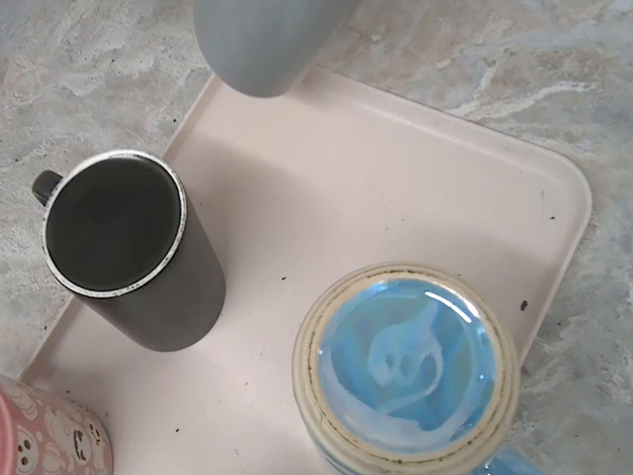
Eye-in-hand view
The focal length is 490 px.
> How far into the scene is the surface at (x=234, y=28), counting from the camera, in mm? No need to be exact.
286
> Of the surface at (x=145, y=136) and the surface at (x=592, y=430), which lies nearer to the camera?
surface at (x=592, y=430)
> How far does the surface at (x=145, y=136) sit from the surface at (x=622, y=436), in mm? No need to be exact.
366
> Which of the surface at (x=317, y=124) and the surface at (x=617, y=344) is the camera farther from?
surface at (x=317, y=124)
